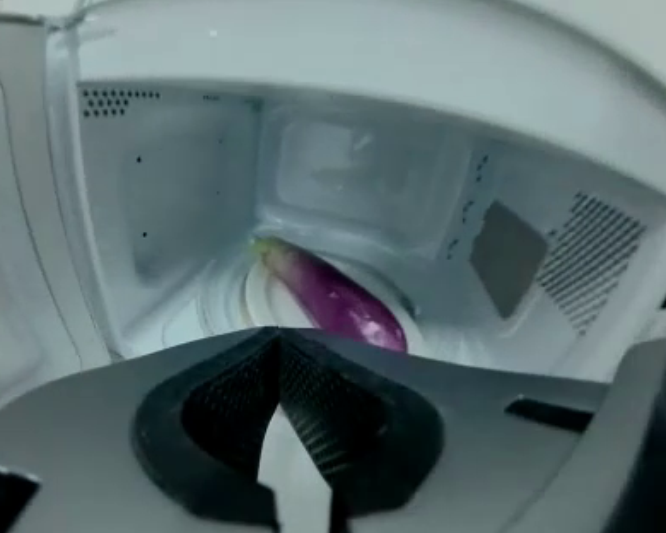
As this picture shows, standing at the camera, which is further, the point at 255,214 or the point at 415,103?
the point at 255,214

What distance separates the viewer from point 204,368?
7.4 centimetres

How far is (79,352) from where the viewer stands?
4.94 inches

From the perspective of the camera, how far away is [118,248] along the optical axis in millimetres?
130

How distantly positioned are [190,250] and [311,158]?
18.0 cm

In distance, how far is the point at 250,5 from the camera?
0.148ft

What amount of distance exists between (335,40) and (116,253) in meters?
0.170

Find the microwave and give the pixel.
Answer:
[164,193]

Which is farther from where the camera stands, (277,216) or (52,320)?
(277,216)

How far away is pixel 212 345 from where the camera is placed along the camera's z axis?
0.289ft

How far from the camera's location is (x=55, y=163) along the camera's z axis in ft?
0.233

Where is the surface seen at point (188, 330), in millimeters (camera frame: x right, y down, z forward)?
(-111, 56, 187)

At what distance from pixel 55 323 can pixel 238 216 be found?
0.737ft

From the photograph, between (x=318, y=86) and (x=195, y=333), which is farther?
(x=195, y=333)

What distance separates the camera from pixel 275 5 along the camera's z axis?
0.045 m

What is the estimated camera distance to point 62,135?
0.221 ft

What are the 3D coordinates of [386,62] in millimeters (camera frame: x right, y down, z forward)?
(16, -51, 54)

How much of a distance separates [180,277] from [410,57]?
232mm

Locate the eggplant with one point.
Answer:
(333, 296)
